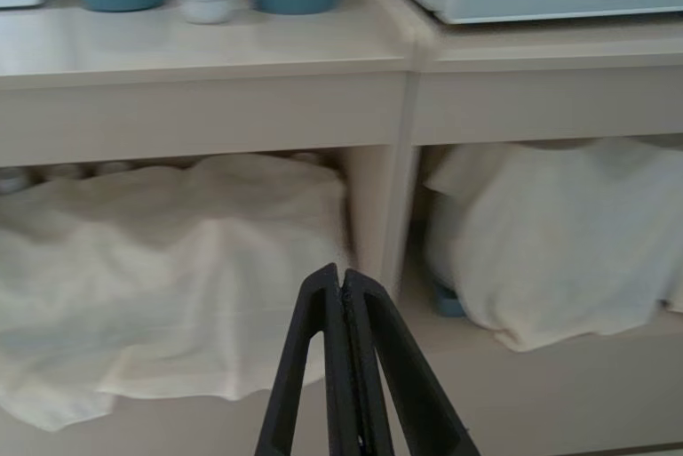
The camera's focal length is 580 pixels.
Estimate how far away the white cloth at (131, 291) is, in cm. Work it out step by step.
Actual span ≈ 37.8 cm
Endpoints: (117, 174), (145, 397)
Span in the image = √((145 - 117)² + (397 - 174)²) = 225 px
Distance = focal length · actual span / span in the image = 580 · 37.8 / 225 = 97.4 cm
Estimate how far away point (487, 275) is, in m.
0.96
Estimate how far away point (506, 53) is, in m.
0.66
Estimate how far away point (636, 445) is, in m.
1.26
